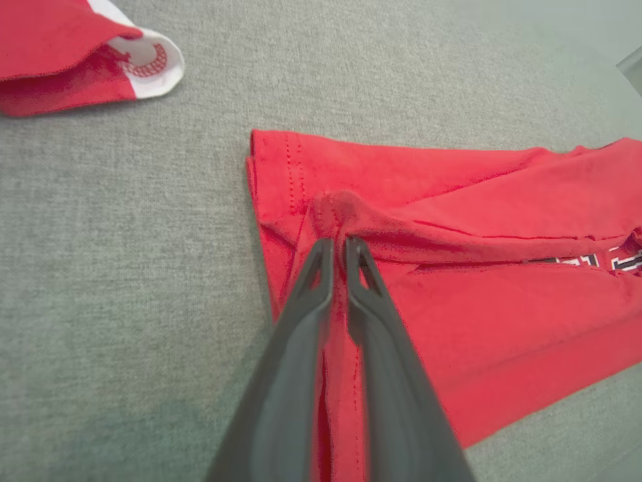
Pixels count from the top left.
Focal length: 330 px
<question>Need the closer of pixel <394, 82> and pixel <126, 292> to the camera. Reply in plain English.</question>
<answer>Of the two, pixel <394, 82> and pixel <126, 292>, the one nearest the camera is pixel <126, 292>.</answer>
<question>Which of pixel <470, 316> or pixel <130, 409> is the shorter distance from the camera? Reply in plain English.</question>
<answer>From the camera's viewpoint, the closer of pixel <470, 316> and pixel <130, 409> is pixel <130, 409>.</answer>
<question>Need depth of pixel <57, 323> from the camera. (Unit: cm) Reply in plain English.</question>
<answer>From the look of it, pixel <57, 323> is 9.5 centimetres from the camera.</answer>
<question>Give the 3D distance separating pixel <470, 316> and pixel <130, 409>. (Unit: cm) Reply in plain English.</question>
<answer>Between pixel <470, 316> and pixel <130, 409>, the distance is 14.1 centimetres.</answer>
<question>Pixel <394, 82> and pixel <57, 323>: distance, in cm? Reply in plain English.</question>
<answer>Measured point to point, pixel <394, 82> and pixel <57, 323> are 19.1 centimetres apart.</answer>
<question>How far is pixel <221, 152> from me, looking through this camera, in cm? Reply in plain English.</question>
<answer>Looking through the camera, pixel <221, 152> is about 13.0 centimetres away.</answer>
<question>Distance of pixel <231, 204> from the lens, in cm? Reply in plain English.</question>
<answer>From the look of it, pixel <231, 204> is 12.5 centimetres from the camera.</answer>
